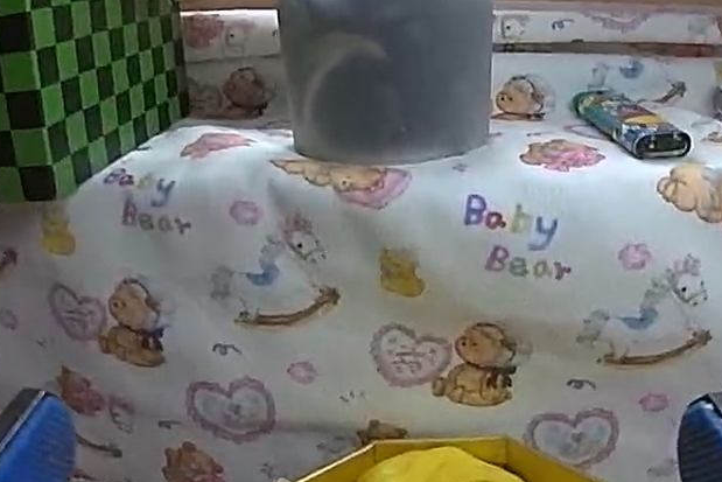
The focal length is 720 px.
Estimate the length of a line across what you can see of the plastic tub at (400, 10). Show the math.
Real span ≈ 7.6 cm
Opposite edges: (278, 15), (491, 8)
Apparent span = sqrt((491 - 278)^2 + (15 - 8)^2) = 213 px
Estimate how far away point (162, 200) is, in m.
0.247
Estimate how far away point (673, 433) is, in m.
0.249
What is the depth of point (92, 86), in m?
0.254
